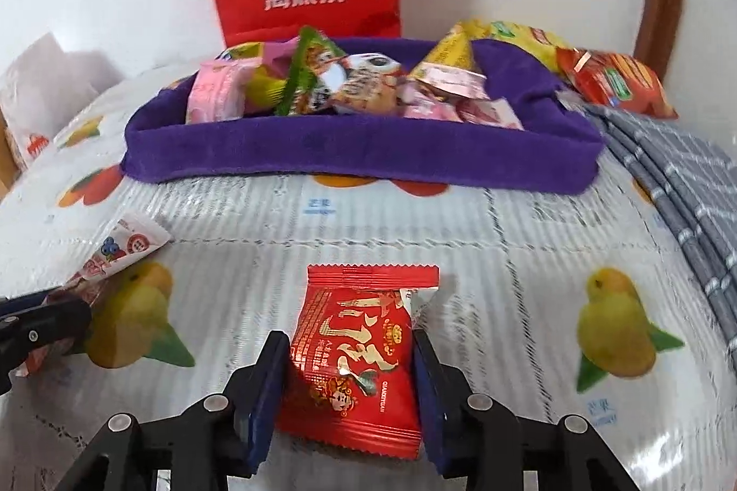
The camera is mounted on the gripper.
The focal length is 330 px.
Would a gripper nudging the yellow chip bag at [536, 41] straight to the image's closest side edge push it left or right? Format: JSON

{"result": "right"}

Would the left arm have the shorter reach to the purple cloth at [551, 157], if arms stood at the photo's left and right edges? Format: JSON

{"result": "no"}

